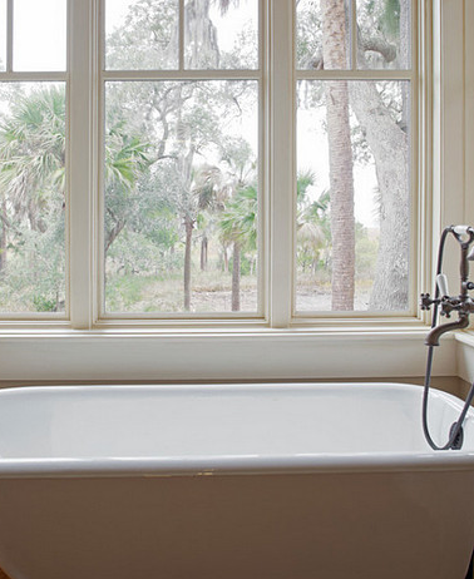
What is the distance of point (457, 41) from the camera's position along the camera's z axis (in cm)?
221

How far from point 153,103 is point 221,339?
962 mm

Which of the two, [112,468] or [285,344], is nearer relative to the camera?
[112,468]

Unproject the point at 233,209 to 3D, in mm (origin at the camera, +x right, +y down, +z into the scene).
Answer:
(-14, -323, 2399)

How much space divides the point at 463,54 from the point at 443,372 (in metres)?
1.20

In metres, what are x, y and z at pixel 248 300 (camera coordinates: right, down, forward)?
(0.05, 0.04, 2.47)

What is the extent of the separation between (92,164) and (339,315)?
3.76 feet

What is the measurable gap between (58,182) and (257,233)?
2.71 feet

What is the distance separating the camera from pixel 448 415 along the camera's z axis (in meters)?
1.97

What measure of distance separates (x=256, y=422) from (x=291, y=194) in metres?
0.86

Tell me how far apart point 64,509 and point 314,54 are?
1.83m

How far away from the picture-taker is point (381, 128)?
2.39m

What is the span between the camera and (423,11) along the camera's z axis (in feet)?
7.52

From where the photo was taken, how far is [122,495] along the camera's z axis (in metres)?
1.49

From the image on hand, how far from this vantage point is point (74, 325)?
237 centimetres

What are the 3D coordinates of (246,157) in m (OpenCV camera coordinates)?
(0.04, -0.53, 2.37)

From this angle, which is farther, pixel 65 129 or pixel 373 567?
pixel 65 129

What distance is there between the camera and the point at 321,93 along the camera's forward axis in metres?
2.36

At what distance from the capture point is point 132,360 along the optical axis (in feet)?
7.47

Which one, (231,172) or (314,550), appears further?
(231,172)

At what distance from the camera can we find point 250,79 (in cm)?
232
